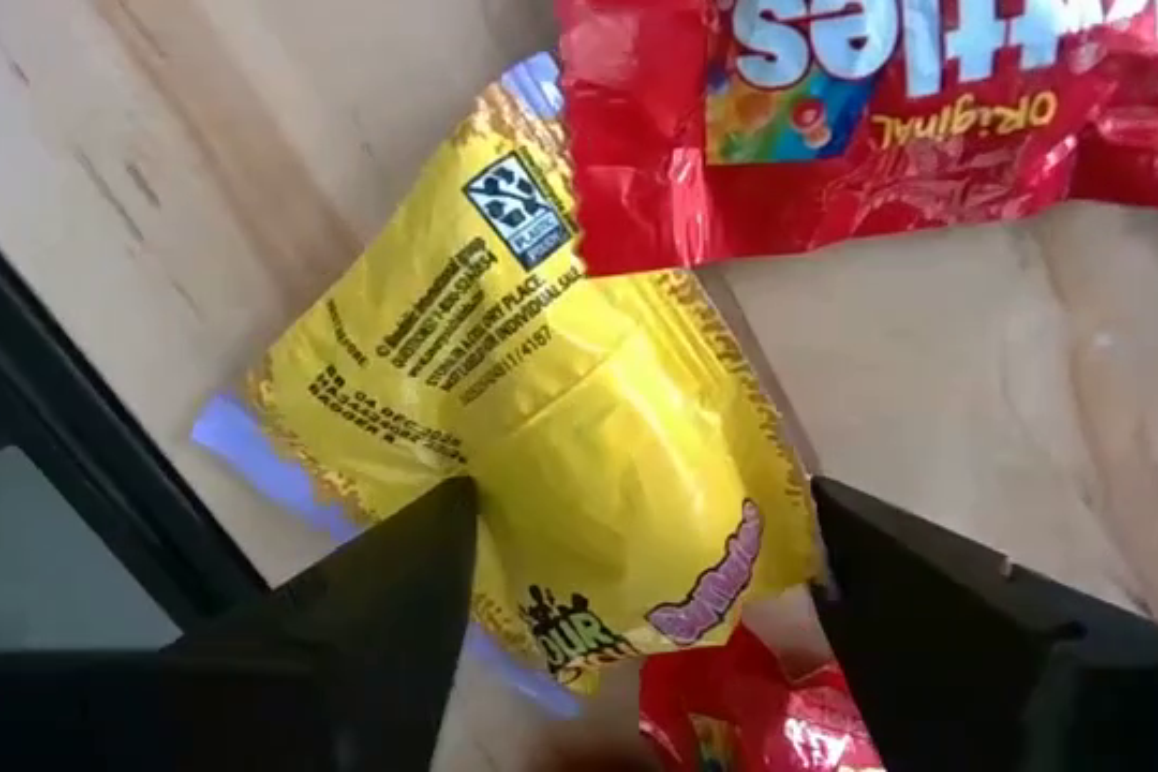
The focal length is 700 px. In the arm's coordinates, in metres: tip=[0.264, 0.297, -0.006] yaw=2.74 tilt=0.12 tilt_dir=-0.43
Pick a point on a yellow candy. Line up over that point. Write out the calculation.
Yellow candy: pixel (571, 432)
Going straight down, the gripper lands at: (651, 503)
Offset right in the image ≈ -0.010 m
Offset up in the image ≈ 0.020 m
Image right, in the arm's axes = (cos(yaw), sin(yaw)) = (cos(2.74), sin(2.74)) = (-0.920, 0.391)
Image up, in the arm's axes = (-sin(yaw), cos(yaw)) = (-0.391, -0.920)
Move = offset right * image right + offset up * image up = -0.010 * (-0.920, 0.391) + 0.020 * (-0.391, -0.920) = (0.001, -0.022) m
Goal = tip + move = (0.264, 0.297) + (0.001, -0.022) = (0.265, 0.275) m
Length of the move = sqrt(0.001^2 + (-0.022)^2) = 0.022 m
Already lined up (within 0.02 m)? 0.022 >= 0.02, so no
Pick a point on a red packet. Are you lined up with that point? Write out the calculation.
Red packet: pixel (850, 108)
Going straight down, the gripper lands at: (651, 503)
Offset right in the image ≈ 0.020 m
Offset up in the image ≈ 0.057 m
Image right, in the arm's axes = (cos(yaw), sin(yaw)) = (cos(2.74), sin(2.74)) = (-0.920, 0.391)
Image up, in the arm's axes = (-sin(yaw), cos(yaw)) = (-0.391, -0.920)
Move = offset right * image right + offset up * image up = 0.020 * (-0.920, 0.391) + 0.057 * (-0.391, -0.920) = (-0.041, -0.045) m
Goal = tip + move = (0.264, 0.297) + (-0.041, -0.045) = (0.223, 0.252) m
Length of the move = sqrt((-0.041)^2 + (-0.045)^2) = 0.061 m
Lined up (within 0.02 m)? 0.061 >= 0.02, so no
